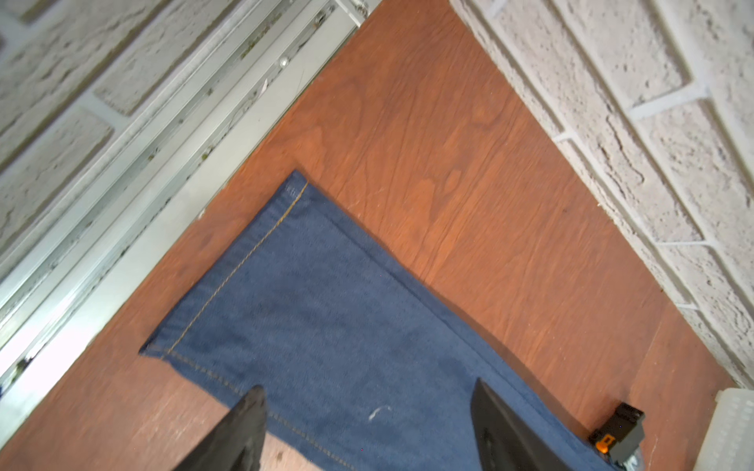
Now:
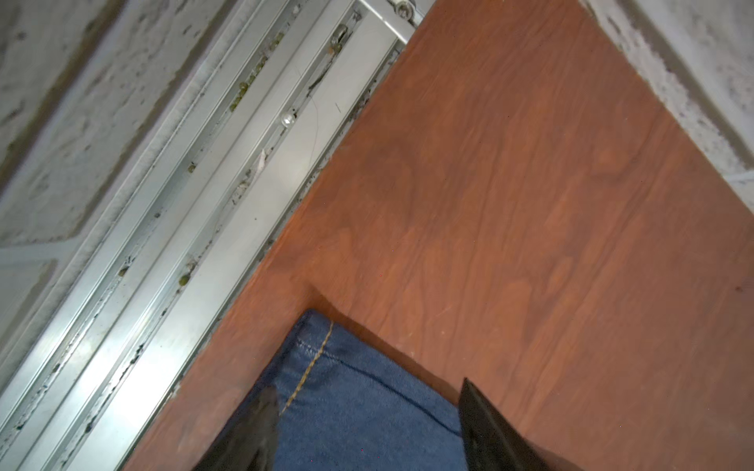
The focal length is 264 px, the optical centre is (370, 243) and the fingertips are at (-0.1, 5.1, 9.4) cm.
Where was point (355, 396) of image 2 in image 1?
[320, 233]
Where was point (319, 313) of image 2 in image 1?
[300, 174]
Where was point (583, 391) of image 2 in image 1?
[469, 261]
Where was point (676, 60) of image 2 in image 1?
[513, 60]
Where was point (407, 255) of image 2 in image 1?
[357, 151]
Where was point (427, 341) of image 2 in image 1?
[368, 209]
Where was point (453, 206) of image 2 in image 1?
[386, 125]
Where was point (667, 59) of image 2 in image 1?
[509, 60]
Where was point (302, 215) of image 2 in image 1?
[292, 114]
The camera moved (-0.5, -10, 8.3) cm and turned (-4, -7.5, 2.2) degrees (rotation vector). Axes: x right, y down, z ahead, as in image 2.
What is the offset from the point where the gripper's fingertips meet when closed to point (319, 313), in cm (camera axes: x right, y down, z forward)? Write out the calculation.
Match in image 1: (300, 174)
Lens distortion: small, but non-square pixels can throw off triangulation
Estimated depth ≈ 13.9 cm
Right of the camera ≈ -2.7 cm
Down from the camera ≈ 3.5 cm
Offset = (right, down, depth) - fingertips = (-2.7, 3.5, 13.9) - (-0.1, 5.1, 9.4) = (-2.6, -1.6, 4.5) cm
Is that point where the fingertips would close? no
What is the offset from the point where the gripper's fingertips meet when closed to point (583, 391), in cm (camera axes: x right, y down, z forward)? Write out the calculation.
Match in image 1: (469, 261)
Lens distortion: small
With the camera's turn undone = (469, 261) rotated by (4, 7.5, -2.2) degrees = (511, 238)
Shift in y = 238 - 391 = -153 px
Pixels from centre = 238 - 243 = -5 px
Depth = (focal length × move down - pixels from centre × move ahead) / shift = (264 × (-10) - (-5) × 8.3) / (-153) = (-2640 - (-41.5)) / (-153) = -2598.5 / (-153) = 17.0 cm
Right of the camera ≈ 13.8 cm
Down from the camera ≈ 9.0 cm
Offset = (right, down, depth) - fingertips = (13.8, 9.0, 17.0) - (-0.1, 5.1, 9.4) = (13.9, 3.9, 7.6) cm
Is that point where the fingertips would close? no
